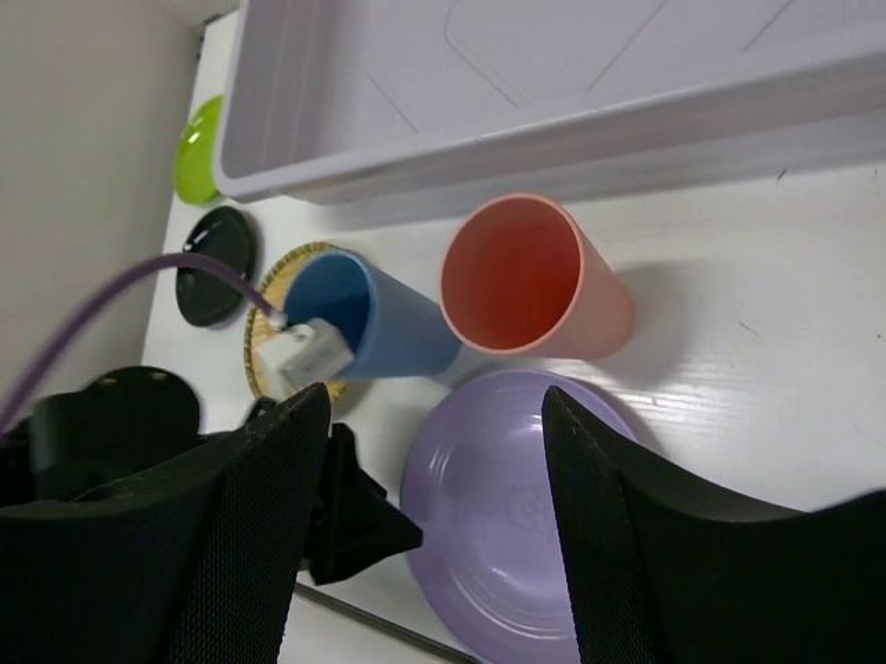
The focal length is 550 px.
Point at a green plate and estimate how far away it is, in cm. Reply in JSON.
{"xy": [195, 187], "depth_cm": 71.8}
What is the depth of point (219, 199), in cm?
69.6
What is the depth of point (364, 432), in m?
0.49
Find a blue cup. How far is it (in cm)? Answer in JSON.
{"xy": [395, 331], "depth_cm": 37.0}
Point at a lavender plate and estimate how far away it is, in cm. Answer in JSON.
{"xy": [487, 567], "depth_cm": 39.8}
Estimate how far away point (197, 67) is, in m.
0.86
